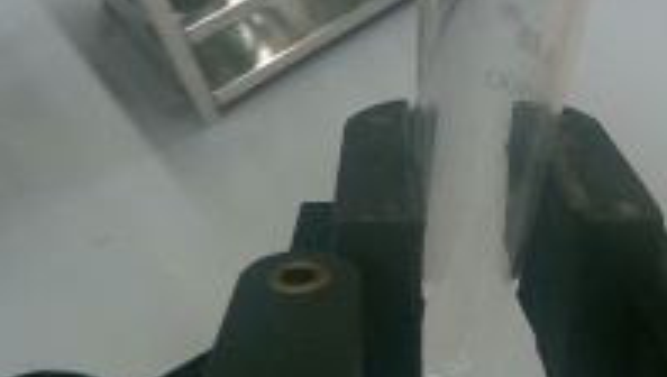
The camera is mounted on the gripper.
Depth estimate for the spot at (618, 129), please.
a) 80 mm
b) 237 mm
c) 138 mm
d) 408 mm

b)

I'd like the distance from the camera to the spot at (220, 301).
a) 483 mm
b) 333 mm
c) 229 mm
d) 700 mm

c)

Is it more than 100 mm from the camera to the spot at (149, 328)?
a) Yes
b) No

a)

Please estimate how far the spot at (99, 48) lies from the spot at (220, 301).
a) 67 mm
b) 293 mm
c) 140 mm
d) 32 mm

c)

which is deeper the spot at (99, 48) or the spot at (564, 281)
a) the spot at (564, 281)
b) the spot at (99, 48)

b)

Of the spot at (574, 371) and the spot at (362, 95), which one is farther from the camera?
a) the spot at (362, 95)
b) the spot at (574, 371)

a)

